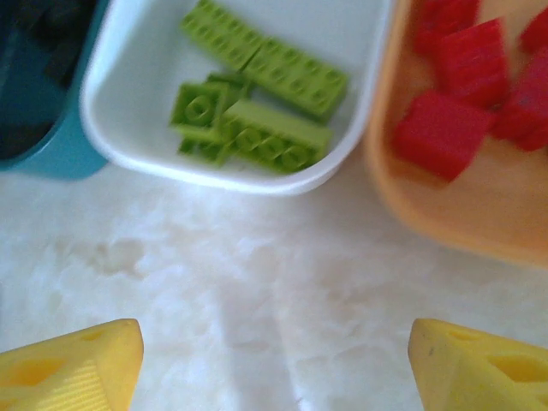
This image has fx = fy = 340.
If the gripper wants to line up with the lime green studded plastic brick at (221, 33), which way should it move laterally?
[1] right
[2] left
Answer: [2]
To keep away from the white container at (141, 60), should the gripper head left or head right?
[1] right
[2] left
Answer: [1]
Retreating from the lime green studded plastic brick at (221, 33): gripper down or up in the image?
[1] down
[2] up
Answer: [1]
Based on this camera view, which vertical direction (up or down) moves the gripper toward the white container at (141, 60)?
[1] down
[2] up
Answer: [2]
